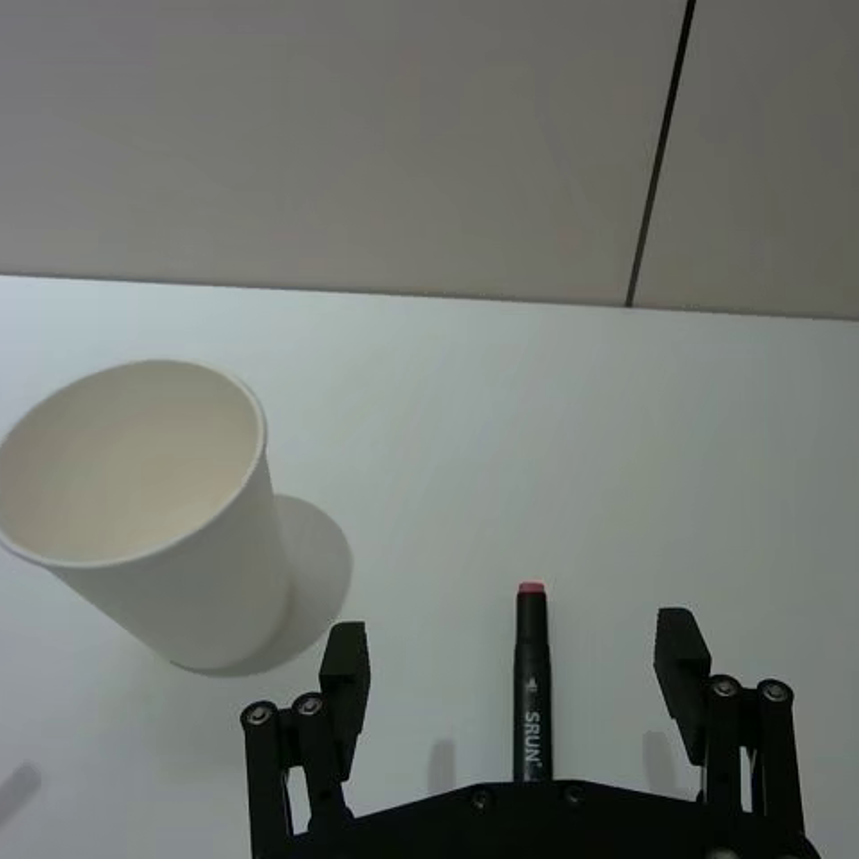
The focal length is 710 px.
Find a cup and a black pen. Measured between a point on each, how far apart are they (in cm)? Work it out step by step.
Cup: pixel (131, 487), depth ≈ 28.0 cm
Black pen: pixel (532, 657), depth ≈ 29.4 cm
Offset in the image plane ≈ 17.6 cm
Depth offset = 29.4 - 28.0 = 1.4 cm
Distance = sqrt(offset in the image plane^2 + depth offset^2) = sqrt(17.6^2 + 1.4^2) = 17.7 cm
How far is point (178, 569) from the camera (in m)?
0.228
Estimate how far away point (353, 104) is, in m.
0.366
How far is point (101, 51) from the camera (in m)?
0.349
